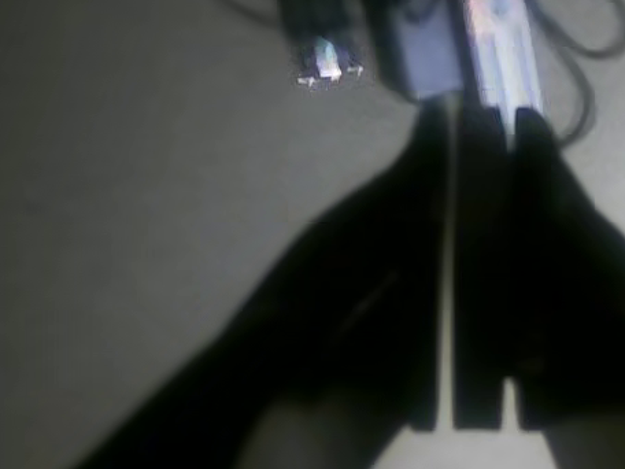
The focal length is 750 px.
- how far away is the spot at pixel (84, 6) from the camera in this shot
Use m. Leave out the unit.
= 0.743
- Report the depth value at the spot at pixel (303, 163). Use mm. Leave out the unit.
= 824
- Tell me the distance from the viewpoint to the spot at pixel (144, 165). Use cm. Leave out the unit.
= 80.7
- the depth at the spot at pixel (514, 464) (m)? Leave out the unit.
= 1.036
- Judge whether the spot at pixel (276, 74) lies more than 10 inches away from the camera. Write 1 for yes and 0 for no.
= 1
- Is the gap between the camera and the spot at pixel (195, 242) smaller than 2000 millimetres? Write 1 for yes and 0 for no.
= 1
